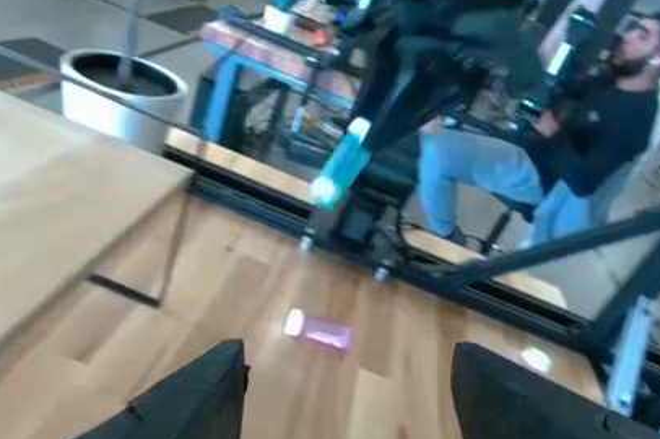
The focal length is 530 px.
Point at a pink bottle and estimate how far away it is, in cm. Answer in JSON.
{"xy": [327, 334], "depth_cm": 54.9}
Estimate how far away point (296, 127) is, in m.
2.666
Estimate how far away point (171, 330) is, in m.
0.491
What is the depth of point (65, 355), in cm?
42.5
